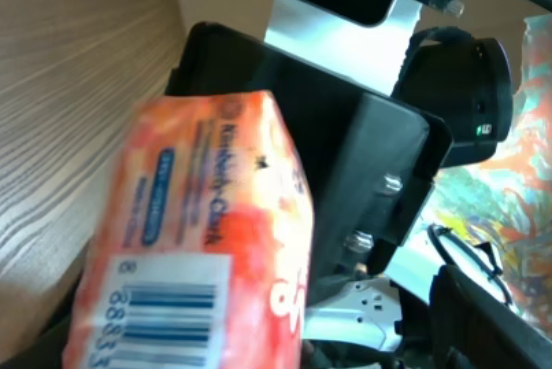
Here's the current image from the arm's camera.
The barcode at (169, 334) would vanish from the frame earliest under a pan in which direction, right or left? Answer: right
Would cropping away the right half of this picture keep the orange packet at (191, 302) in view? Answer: yes
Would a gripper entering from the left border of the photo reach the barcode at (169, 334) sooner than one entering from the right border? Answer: yes
